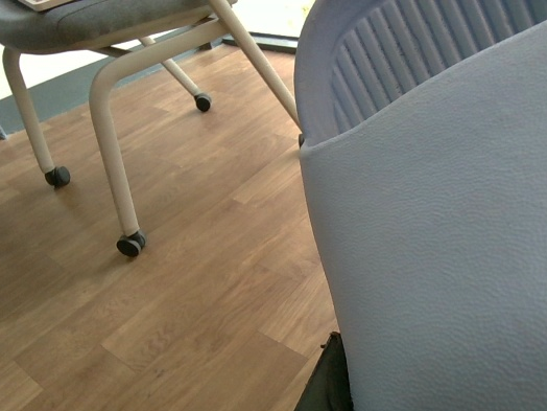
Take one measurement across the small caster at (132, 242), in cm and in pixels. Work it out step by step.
Real span ≈ 6.1 cm
Edge pixels: (122, 253), (143, 232)
Span in the image = √((143 - 122)² + (253 - 232)²) = 30 px
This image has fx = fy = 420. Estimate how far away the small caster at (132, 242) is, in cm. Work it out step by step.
Depth = focal length · real span / span in the image = 420 · 6.1 / 30 = 85.4 cm
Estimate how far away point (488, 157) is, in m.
0.06
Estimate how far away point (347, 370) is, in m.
0.08
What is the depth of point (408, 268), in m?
0.06
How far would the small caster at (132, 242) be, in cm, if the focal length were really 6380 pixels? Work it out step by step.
Depth = focal length · real span / span in the image = 6380 · 6.1 / 30 = 1297.3 cm
